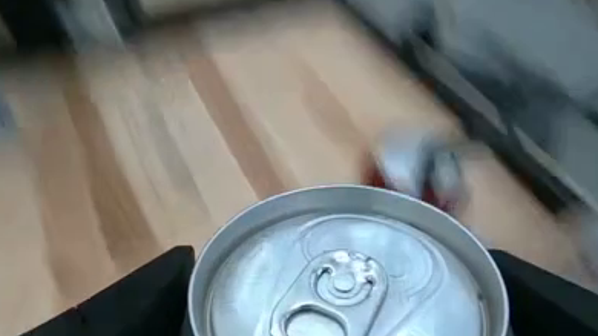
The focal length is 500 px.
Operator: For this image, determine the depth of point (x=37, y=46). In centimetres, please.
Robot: 56.9 centimetres
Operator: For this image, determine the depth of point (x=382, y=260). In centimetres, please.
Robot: 9.6 centimetres
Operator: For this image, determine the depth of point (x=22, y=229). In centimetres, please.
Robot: 41.1 centimetres
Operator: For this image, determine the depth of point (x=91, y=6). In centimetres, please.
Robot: 59.8 centimetres
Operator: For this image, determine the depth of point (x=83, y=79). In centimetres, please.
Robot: 55.5 centimetres
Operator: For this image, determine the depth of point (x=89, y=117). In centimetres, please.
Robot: 51.1 centimetres
